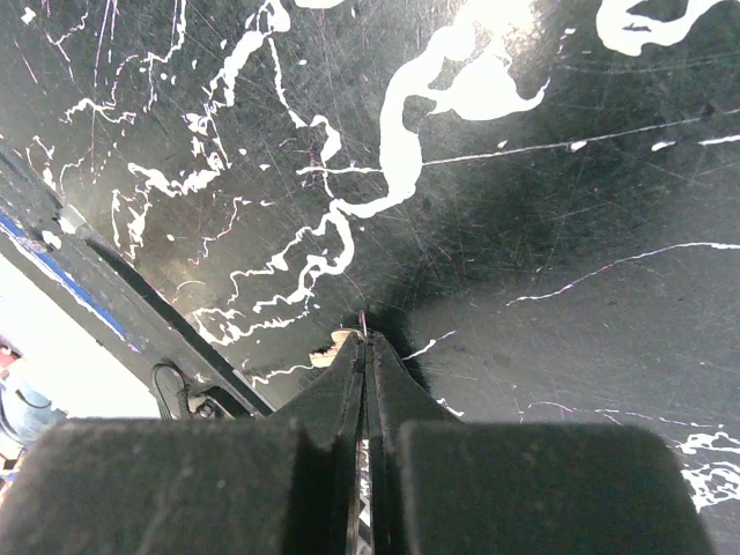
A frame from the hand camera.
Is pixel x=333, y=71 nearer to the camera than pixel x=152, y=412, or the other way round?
It looks like pixel x=333, y=71 is nearer.
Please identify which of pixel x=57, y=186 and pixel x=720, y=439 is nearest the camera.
The closer one is pixel x=720, y=439.
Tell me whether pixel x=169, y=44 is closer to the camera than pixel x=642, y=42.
No.
